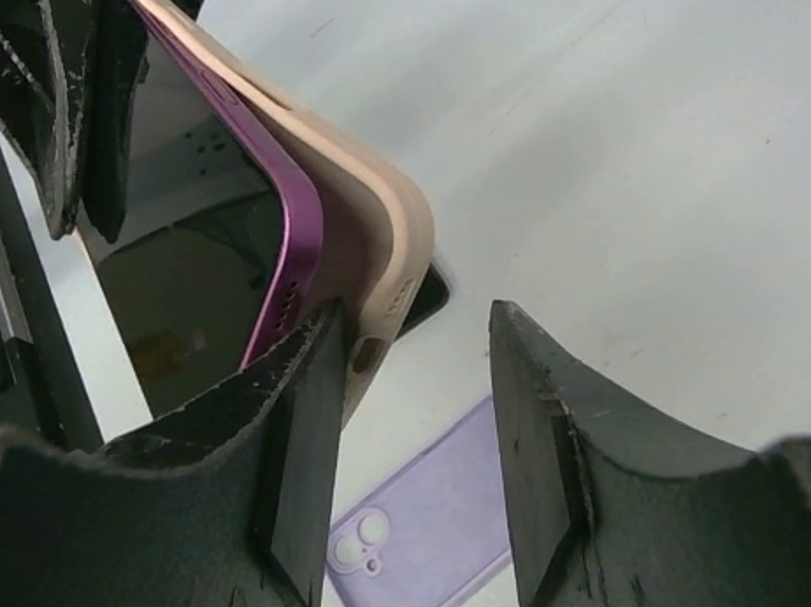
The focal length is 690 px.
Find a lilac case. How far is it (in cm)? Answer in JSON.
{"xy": [425, 539], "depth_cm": 37.7}
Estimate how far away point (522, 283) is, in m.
0.430
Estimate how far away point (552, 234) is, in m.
0.439
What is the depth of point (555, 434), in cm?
7.9
